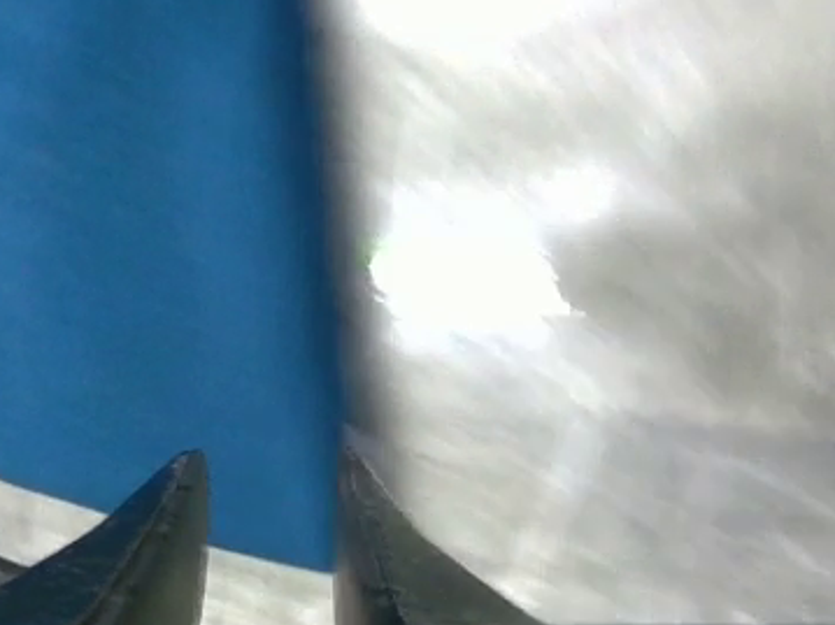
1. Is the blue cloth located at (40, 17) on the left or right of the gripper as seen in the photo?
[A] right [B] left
B
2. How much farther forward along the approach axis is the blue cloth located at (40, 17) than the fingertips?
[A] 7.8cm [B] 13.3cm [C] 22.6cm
B
